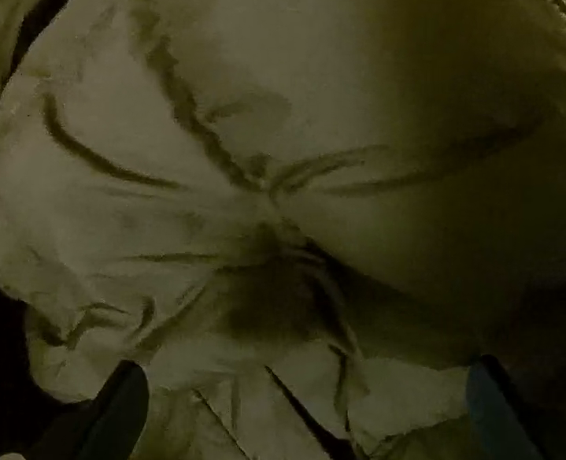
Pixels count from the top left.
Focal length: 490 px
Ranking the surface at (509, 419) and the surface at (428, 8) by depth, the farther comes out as the surface at (428, 8).
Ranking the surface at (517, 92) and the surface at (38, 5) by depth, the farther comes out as the surface at (38, 5).
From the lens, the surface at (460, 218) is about 5.7 inches away.
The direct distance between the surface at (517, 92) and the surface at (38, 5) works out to 12.5 inches.
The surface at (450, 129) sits 5.6 inches from the camera.
